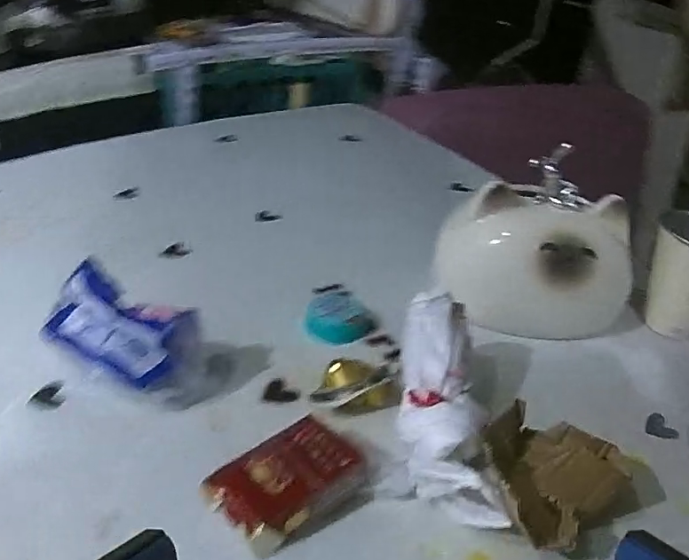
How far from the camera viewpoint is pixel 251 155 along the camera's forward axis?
0.855 m

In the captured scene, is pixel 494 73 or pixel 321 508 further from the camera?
pixel 494 73

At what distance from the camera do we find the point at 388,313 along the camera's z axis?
1.828 ft

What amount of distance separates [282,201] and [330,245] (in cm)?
11.3

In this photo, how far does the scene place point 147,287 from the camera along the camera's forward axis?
56.9cm

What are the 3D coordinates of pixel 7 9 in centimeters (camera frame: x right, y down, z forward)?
(-53.0, -44.3, 88.9)

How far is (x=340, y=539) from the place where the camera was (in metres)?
0.354

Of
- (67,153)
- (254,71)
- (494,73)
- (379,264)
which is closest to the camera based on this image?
(379,264)

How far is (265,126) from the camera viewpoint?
0.963m

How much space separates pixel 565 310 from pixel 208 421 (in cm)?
29.6

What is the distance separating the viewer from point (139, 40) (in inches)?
39.10

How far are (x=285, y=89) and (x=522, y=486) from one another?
893mm

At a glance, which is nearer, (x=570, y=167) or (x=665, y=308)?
(x=665, y=308)

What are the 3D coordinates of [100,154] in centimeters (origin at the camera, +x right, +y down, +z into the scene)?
(-32.9, -17.6, 84.8)

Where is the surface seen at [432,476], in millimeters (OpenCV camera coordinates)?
(50, 111, 364)

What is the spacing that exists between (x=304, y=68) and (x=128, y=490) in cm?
88.3

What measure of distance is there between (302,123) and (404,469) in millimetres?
682

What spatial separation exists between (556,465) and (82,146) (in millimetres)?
770

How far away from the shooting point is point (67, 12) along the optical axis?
0.919 metres

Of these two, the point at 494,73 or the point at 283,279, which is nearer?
the point at 283,279

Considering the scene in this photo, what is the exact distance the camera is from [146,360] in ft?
1.408

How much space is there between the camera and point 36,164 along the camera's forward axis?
0.815m

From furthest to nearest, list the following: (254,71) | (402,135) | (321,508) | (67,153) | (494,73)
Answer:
(494,73), (254,71), (402,135), (67,153), (321,508)
